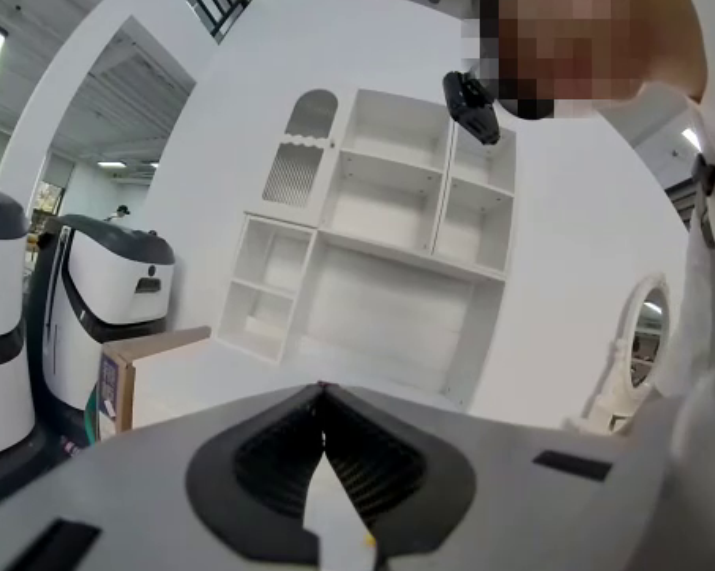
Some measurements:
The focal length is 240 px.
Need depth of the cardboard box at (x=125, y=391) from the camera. 497 millimetres.
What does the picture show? A wide-angle view from a gripper shows a white shelving unit against a white wall, with a person partly visible at the right, a mirror, and white-and-black machines at the left.
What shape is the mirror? The mirror is oval.
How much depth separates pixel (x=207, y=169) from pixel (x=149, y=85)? 188 millimetres.
